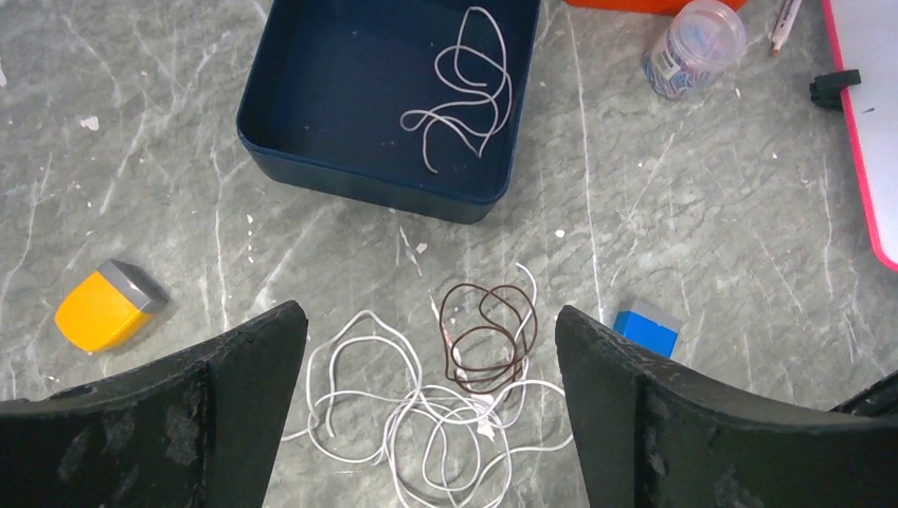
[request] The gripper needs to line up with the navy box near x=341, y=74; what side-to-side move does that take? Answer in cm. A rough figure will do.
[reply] Left: 8 cm.
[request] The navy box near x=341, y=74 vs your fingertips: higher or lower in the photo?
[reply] Higher.
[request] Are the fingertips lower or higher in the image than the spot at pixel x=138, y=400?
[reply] Higher.
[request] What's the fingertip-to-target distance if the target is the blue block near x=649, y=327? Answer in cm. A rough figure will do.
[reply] 25 cm.
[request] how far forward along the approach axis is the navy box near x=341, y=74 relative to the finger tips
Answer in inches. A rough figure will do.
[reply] 10 in.
